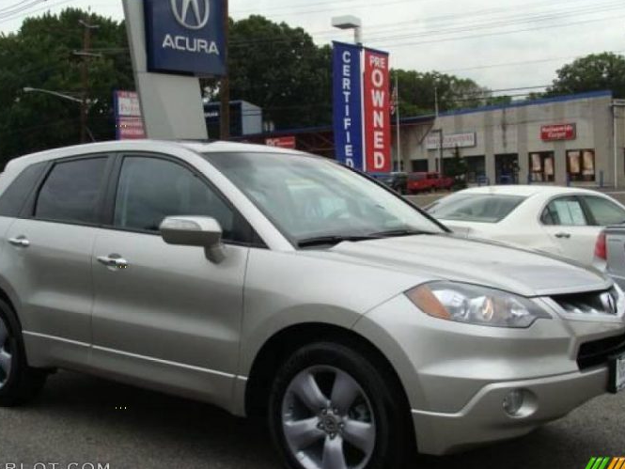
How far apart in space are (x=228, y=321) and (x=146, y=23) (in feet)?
35.7

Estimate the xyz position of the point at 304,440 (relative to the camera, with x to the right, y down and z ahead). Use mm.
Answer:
(-40, 965, 3645)

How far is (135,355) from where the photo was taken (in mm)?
4281

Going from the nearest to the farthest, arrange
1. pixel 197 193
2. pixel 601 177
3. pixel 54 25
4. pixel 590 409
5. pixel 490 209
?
pixel 197 193 < pixel 590 409 < pixel 490 209 < pixel 601 177 < pixel 54 25

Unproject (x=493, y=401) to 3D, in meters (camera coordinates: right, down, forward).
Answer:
(0.76, 0.70, 3.24)

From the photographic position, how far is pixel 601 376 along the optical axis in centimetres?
358

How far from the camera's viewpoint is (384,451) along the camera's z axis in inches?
132

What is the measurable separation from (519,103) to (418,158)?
10.7 meters

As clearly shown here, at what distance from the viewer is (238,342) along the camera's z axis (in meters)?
3.82

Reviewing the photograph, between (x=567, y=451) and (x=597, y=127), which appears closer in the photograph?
(x=567, y=451)

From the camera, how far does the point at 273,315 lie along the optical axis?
3.68 meters

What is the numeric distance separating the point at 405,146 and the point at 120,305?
6328cm

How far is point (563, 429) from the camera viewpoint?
4.68 metres

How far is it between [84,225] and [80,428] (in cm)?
125

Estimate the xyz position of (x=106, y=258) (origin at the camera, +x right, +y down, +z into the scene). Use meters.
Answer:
(-1.18, 0.14, 4.43)

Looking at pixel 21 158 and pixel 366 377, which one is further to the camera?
pixel 21 158

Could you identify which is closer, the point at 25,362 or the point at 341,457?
the point at 341,457

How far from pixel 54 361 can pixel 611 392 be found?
10.5 feet

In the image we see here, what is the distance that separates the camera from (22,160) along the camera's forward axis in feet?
18.1

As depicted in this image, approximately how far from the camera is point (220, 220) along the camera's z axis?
4.11 meters

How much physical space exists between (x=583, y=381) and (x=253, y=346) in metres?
1.53

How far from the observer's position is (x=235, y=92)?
78514mm

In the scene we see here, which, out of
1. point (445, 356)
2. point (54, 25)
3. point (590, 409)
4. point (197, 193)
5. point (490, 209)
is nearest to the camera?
point (445, 356)
